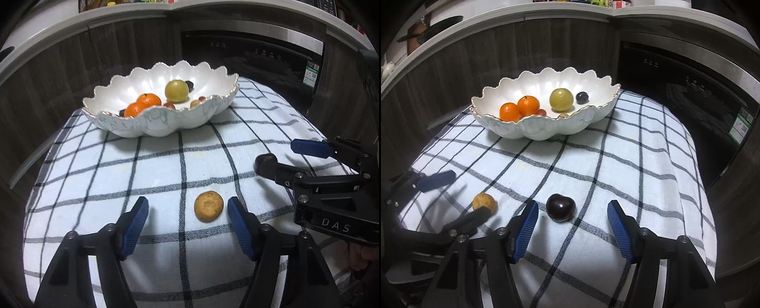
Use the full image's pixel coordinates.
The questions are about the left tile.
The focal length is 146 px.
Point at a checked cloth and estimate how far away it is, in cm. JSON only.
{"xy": [165, 165], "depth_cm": 17.6}
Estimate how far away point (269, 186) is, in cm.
14.4
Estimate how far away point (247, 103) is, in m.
0.28
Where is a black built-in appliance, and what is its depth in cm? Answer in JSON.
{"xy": [260, 61], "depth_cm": 37.5}
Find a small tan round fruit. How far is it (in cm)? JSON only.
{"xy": [208, 206], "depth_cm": 11.5}
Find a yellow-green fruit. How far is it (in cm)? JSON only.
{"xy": [177, 91], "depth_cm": 24.9}
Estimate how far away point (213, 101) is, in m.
0.15
